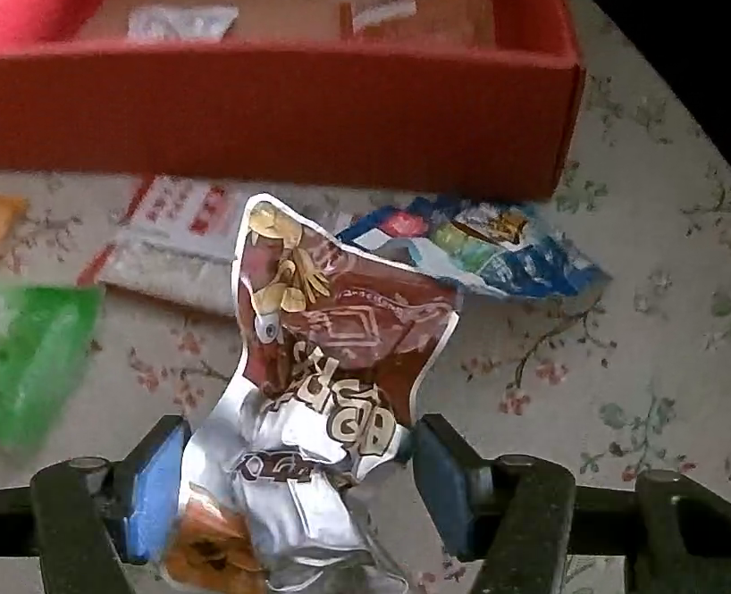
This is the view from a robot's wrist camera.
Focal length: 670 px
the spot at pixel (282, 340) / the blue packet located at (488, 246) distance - 11.1 cm
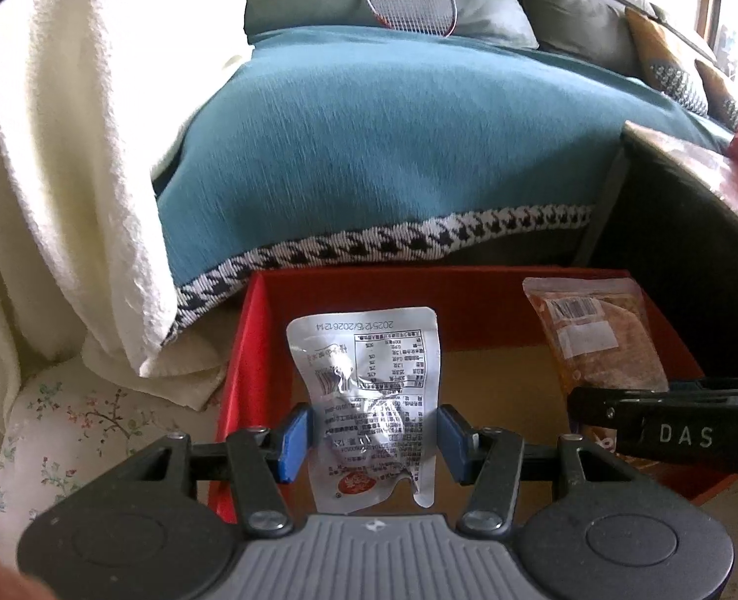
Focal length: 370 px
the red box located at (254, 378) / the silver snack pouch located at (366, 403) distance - 7.8 cm
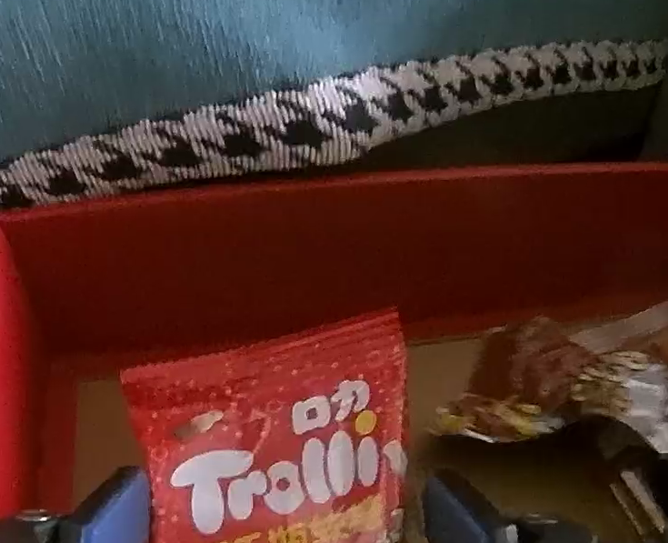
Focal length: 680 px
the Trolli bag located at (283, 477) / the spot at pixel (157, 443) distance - 2.8 cm
